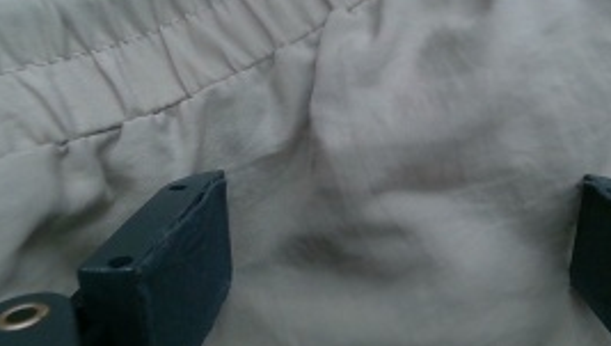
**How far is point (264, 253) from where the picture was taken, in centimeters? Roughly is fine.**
12 centimeters

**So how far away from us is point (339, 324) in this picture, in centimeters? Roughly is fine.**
10 centimeters

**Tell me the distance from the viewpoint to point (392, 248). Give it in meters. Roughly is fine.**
0.11 meters

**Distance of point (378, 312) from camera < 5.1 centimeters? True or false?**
false

